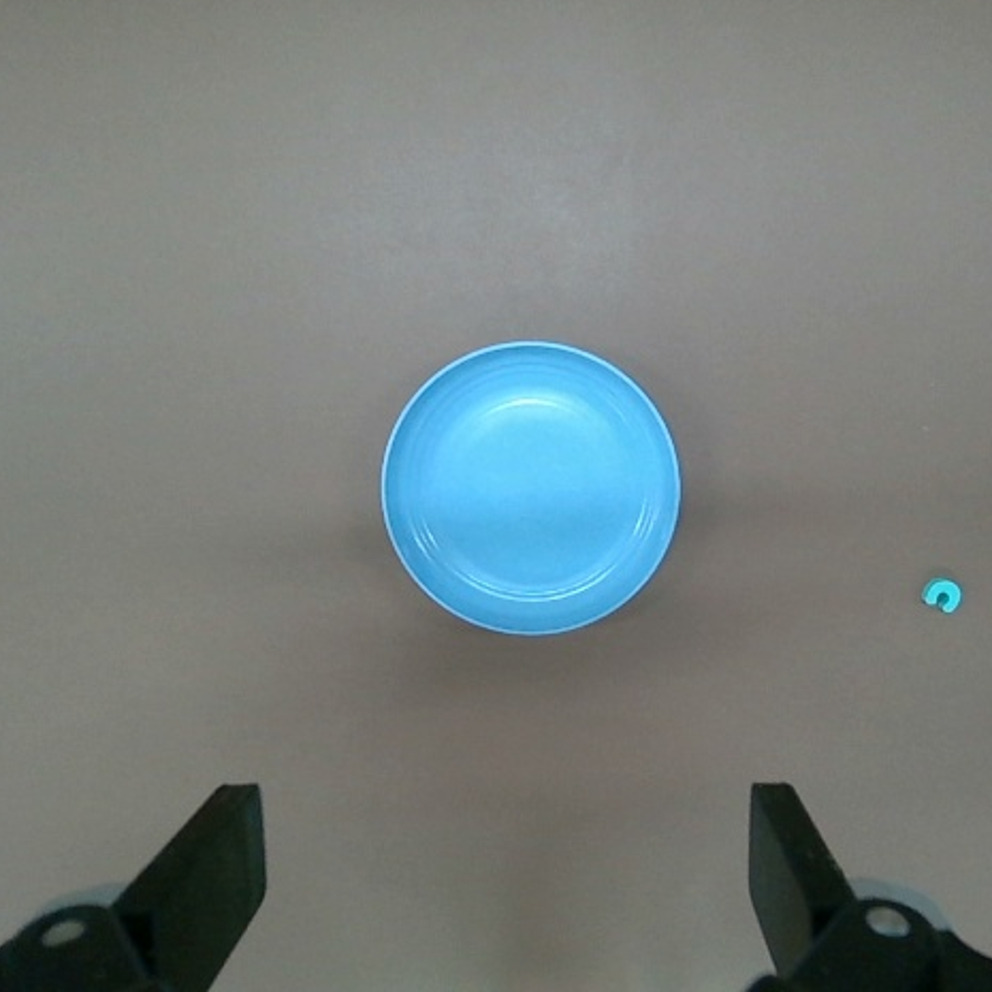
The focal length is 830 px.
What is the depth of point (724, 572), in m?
0.586
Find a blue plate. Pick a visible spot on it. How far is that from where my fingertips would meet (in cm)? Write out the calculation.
Where the fingertips would meet: pixel (509, 802), depth ≈ 16.4 cm
Blue plate: pixel (528, 485), depth ≈ 56.5 cm
Ahead = object depth - fingertip depth = 56.5 - 16.4 = 40.1 cm
Right of the fingertips ≈ -1.2 cm
Down from the fingertips ≈ -6.5 cm
Distance = √(ahead² + right² + down²) = √(40.1² + (-1.2)² + (-6.5)²) = 40.6 cm
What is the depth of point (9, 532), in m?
0.567
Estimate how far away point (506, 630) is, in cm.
56.4
